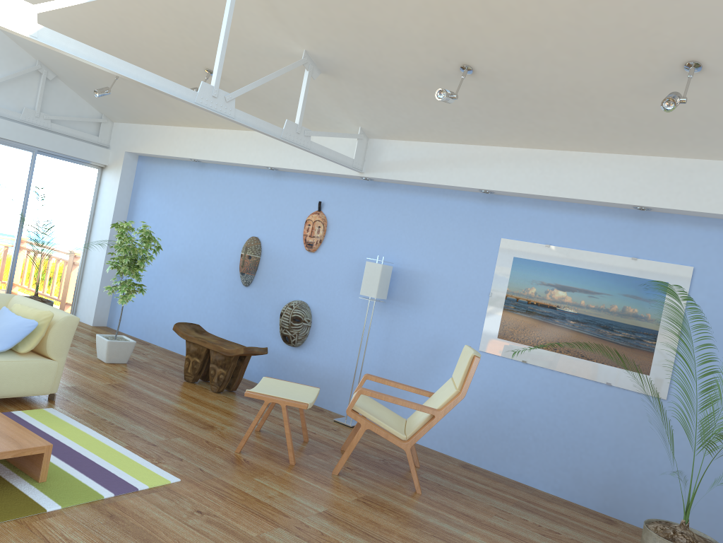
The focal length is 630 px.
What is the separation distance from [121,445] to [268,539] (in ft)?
4.59

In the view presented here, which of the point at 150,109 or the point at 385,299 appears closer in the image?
the point at 385,299

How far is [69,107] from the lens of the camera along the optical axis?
295 inches

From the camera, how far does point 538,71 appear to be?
4033mm

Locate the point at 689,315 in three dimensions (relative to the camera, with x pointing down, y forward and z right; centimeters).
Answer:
(30, 431, 226)

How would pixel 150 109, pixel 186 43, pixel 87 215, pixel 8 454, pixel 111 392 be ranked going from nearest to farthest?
pixel 8 454
pixel 111 392
pixel 186 43
pixel 150 109
pixel 87 215

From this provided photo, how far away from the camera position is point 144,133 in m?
7.55

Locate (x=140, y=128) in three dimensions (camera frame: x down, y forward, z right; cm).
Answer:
(-174, 760, -268)

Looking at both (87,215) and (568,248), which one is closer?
(568,248)

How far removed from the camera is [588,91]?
4.02 m

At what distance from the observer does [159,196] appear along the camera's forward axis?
7.60 metres

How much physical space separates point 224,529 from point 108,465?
0.92 m

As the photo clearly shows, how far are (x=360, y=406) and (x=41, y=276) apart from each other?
5.11 metres

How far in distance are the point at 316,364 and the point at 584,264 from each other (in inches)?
105

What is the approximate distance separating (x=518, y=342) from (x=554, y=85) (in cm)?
197

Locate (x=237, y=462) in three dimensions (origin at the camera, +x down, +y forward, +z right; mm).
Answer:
(1248, 4105, -812)

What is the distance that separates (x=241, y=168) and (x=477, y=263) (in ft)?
9.84

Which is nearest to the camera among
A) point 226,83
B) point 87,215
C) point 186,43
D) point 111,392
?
point 111,392

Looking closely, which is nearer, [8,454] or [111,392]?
[8,454]

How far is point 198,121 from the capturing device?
687 centimetres

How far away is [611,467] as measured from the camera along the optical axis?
4502 millimetres

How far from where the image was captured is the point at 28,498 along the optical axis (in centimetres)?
304

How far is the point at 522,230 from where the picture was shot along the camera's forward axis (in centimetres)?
503
